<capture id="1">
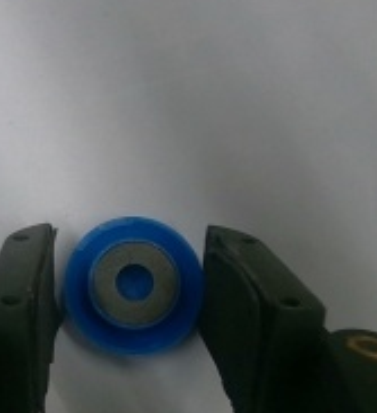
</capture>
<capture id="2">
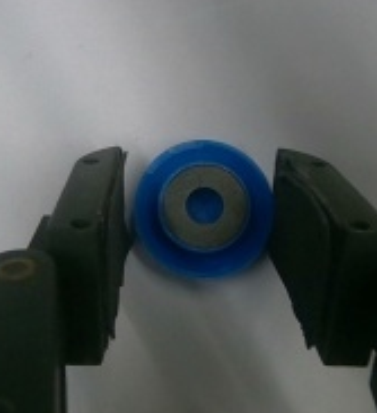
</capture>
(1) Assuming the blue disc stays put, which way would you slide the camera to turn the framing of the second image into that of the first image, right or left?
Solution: Right.
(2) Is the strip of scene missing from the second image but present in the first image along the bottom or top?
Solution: Top.
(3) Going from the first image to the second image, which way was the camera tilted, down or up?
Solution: Down.
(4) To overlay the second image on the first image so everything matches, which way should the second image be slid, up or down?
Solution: Down.
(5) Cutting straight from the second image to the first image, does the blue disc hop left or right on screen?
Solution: Left.
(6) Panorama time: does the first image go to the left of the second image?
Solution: No.
